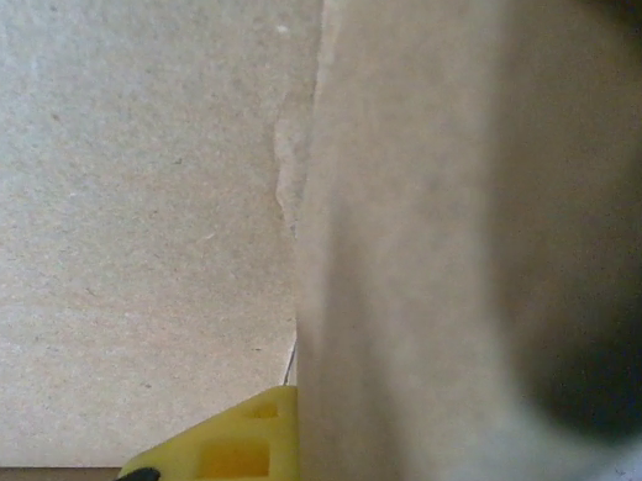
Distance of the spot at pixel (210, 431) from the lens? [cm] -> Estimated at 7.3 centimetres.
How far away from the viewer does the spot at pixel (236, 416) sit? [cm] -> About 7.8 centimetres from the camera.
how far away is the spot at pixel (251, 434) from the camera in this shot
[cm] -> The camera is 7.3 centimetres from the spot at pixel (251, 434).
